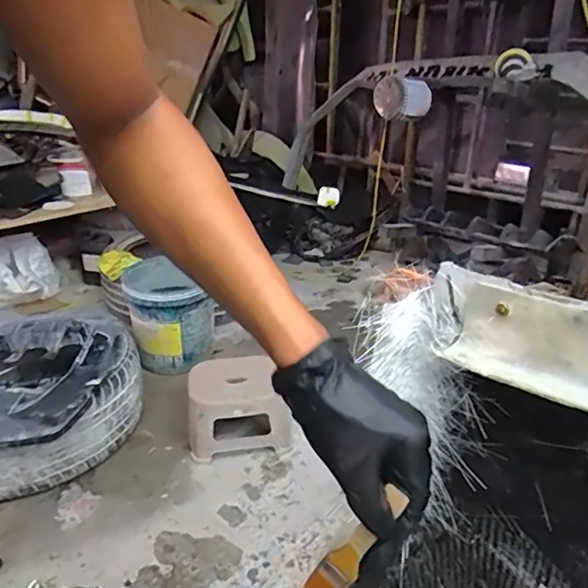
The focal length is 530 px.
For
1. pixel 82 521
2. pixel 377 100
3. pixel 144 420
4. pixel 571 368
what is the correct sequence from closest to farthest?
pixel 571 368
pixel 82 521
pixel 144 420
pixel 377 100

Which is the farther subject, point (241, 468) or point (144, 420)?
point (144, 420)

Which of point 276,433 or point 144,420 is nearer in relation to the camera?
point 276,433

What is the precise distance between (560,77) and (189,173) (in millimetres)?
1807

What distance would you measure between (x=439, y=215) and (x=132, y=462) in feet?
5.31

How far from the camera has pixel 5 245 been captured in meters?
2.13

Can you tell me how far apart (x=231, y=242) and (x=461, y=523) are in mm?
298

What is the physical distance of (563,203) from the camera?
2268mm

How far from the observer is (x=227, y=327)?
1.92 metres

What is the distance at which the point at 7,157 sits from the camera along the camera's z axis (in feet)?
8.40

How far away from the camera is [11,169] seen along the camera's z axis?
2.37m

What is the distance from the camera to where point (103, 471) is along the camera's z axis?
133.7cm

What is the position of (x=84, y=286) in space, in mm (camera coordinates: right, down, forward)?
(-956, -36, 2410)

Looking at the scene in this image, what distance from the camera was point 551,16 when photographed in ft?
6.31

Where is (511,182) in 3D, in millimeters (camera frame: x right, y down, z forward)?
(981, -503, 2387)

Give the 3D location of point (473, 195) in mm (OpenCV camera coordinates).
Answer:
(856, -471, 2527)

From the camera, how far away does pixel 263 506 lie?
1216 mm

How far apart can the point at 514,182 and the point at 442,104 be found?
488mm

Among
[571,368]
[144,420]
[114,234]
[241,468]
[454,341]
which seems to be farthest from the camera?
[114,234]

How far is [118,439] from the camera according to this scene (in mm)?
1367

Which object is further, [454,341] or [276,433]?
[276,433]

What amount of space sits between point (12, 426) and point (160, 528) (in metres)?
0.39

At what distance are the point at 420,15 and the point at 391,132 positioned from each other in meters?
0.56
